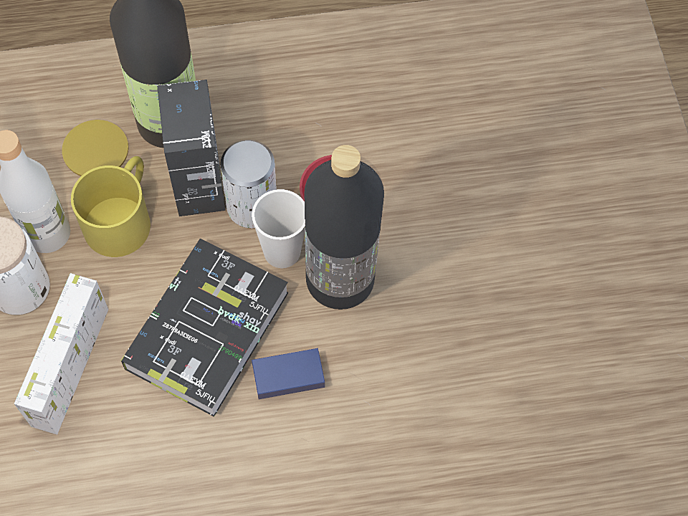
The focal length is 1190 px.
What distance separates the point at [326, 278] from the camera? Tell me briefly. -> 1.42 meters, roughly.
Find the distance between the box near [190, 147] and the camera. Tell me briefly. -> Around 1.40 meters.
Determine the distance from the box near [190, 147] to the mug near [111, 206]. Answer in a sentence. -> It comes to 0.20 meters.
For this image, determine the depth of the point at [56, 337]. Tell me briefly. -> Roughly 1.38 meters.
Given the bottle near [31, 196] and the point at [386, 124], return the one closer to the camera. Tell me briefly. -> The bottle near [31, 196], I think.
